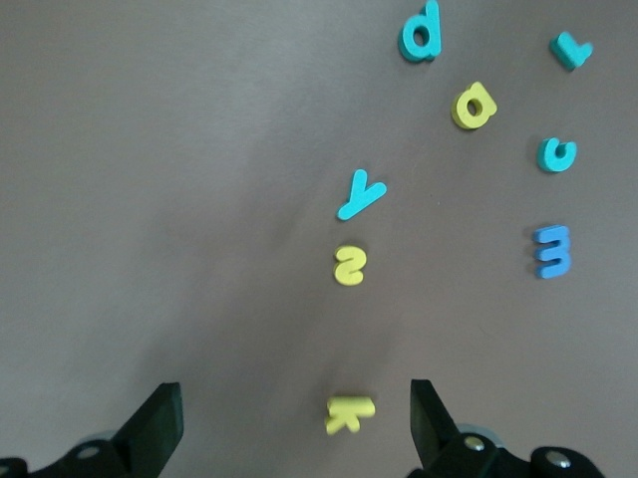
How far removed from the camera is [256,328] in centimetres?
25.2

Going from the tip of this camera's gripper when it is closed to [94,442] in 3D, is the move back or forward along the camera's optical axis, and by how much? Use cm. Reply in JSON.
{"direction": "back", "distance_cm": 5.7}

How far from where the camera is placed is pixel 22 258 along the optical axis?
0.715ft

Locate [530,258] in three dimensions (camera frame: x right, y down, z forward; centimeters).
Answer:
(15.3, 1.1, 28.1)

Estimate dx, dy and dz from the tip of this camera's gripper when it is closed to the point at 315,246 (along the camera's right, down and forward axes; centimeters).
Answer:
(0.6, -6.0, 8.5)

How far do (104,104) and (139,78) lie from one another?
24mm

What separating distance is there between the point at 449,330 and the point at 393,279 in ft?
0.20

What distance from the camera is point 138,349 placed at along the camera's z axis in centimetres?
23.9

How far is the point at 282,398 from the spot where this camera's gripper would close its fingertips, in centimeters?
11.0

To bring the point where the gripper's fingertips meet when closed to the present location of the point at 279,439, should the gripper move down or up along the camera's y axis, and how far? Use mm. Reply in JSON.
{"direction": "down", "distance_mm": 75}

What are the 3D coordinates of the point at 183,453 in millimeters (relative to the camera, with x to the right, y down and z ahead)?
(-93, 141, 257)

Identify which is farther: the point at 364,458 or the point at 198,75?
the point at 364,458

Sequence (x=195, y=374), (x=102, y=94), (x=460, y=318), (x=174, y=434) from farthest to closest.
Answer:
(x=460, y=318), (x=195, y=374), (x=102, y=94), (x=174, y=434)

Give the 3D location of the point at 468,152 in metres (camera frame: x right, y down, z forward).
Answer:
(0.098, -0.061, 0.258)

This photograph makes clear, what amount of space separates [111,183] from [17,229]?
0.06 m

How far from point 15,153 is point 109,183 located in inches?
1.91

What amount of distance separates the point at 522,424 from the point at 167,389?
28.8cm

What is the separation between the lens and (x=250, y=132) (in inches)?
9.05

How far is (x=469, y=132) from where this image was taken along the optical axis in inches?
10.07

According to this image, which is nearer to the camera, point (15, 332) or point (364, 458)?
point (15, 332)

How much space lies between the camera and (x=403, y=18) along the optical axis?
0.771 feet

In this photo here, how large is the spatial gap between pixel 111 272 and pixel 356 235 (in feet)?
0.50

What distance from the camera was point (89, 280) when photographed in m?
0.23

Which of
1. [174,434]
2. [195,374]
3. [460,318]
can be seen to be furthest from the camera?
[460,318]

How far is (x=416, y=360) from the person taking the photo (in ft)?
0.91

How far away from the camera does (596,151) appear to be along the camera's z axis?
276 millimetres

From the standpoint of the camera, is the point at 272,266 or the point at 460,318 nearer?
the point at 272,266
